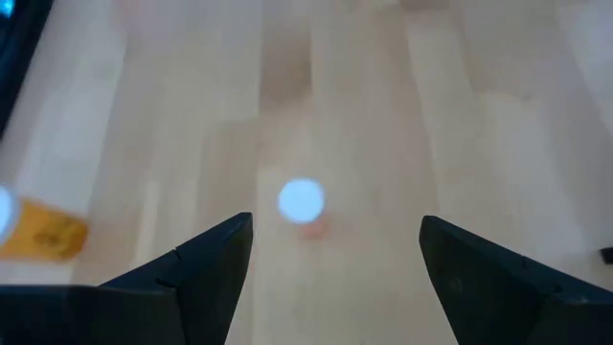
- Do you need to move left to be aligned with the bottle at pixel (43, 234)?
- yes
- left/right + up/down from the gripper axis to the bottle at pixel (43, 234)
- You'd move 192 millimetres to the left and 54 millimetres down.
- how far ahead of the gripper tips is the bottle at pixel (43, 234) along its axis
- I'd say 86 millimetres.
